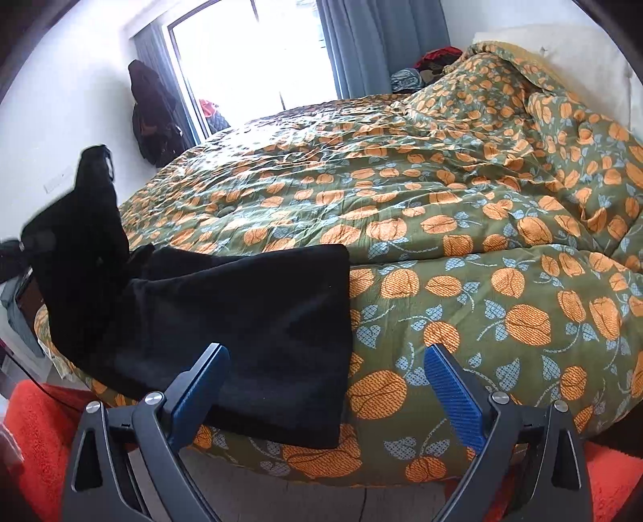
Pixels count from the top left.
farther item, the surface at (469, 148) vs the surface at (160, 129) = the surface at (160, 129)
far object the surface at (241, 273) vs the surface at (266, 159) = the surface at (266, 159)
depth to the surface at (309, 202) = 386 mm
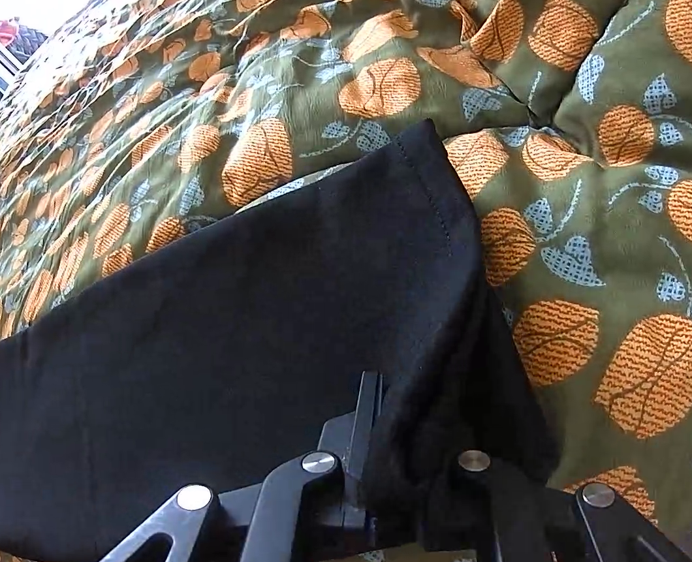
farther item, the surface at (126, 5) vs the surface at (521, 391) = the surface at (126, 5)
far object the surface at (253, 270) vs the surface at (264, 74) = the surface at (264, 74)
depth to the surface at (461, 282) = 107 mm
